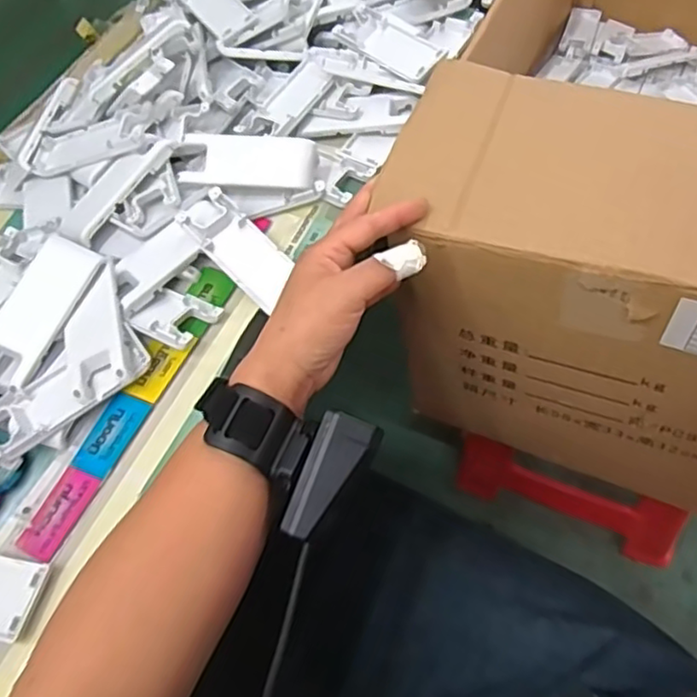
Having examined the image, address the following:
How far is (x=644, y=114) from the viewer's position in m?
0.443

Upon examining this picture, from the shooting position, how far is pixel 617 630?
0.451 metres

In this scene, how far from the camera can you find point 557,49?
29.92 inches

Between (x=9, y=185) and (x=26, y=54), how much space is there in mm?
258

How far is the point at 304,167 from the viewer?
1.595ft

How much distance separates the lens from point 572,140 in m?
0.446

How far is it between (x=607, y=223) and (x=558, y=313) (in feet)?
0.223

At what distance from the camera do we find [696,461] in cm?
52.0

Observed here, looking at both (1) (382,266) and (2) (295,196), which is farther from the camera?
(2) (295,196)

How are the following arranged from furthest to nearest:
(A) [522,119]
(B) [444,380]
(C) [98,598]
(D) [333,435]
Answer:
1. (B) [444,380]
2. (A) [522,119]
3. (D) [333,435]
4. (C) [98,598]

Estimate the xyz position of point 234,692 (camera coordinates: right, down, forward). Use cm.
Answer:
(-9.1, 28.0, 59.0)

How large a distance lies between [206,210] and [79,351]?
13.0 centimetres

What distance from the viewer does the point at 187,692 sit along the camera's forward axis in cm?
35.1

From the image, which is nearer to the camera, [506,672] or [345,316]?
[345,316]

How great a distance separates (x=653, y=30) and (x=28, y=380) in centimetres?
81.0

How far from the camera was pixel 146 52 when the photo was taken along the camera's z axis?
521mm

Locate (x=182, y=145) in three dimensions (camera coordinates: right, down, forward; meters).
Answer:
(-0.126, -0.158, 0.504)

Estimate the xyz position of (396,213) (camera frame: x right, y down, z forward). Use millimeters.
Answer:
(31, -86, 406)

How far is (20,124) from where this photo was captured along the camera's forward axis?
59.2 centimetres

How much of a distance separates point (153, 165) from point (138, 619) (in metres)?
0.315

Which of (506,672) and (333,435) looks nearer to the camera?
(333,435)

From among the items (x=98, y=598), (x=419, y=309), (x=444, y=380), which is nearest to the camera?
(x=98, y=598)

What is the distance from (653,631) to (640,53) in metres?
0.637
